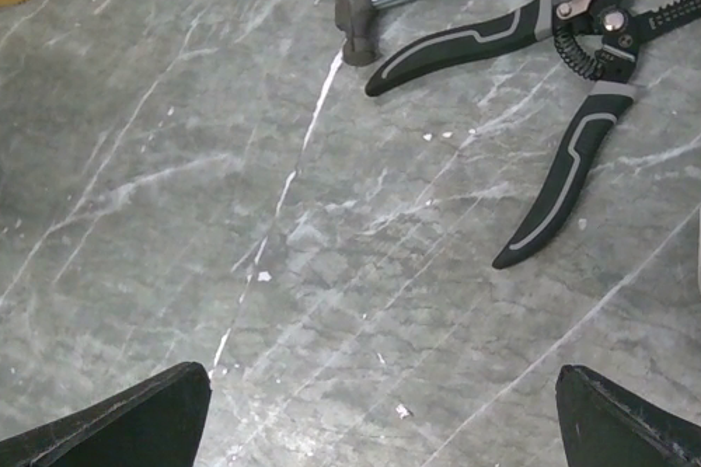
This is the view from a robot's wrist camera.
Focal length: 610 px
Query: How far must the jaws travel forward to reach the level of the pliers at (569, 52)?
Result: ~20.2 cm.
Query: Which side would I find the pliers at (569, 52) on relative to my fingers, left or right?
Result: Right.
